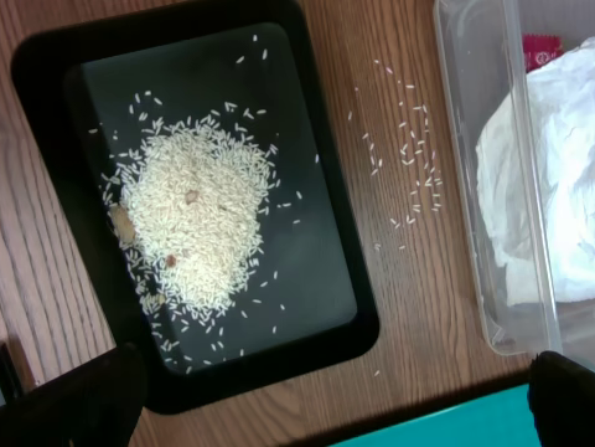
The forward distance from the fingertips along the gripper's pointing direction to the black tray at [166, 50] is 24.6 cm.
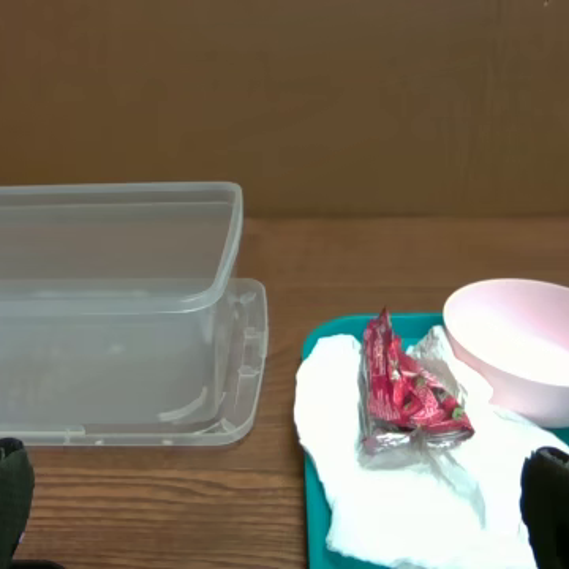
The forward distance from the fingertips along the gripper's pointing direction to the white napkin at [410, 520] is 10.4 cm.
